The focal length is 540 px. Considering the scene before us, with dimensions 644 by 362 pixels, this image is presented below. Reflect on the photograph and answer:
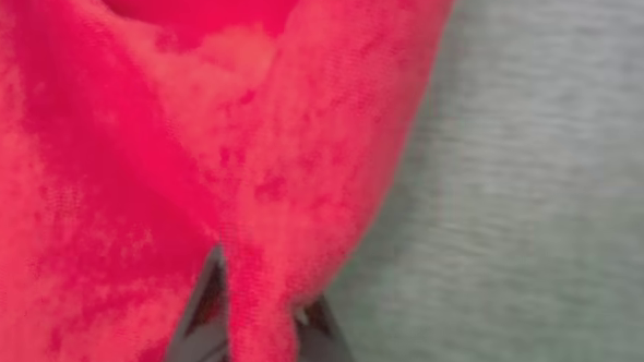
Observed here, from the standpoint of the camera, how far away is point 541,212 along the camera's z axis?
0.112m

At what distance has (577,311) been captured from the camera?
109 mm

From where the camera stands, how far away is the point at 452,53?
0.120 meters

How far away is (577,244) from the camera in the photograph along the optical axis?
11.1 cm

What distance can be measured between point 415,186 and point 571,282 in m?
0.035

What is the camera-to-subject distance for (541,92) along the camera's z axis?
116 mm

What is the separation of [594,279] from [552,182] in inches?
0.81

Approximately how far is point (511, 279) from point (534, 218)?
0.013 m

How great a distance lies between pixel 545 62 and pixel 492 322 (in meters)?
0.054

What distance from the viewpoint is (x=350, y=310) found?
115mm

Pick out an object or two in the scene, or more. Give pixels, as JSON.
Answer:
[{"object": "crumpled red jersey-style shirt", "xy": [47, 165]}]

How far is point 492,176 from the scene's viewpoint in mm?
115

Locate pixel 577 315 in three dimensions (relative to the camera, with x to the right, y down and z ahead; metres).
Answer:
(0.050, 0.027, 0.109)

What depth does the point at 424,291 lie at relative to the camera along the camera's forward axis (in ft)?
0.373

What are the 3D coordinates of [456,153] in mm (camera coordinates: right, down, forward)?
(28, -6, 116)
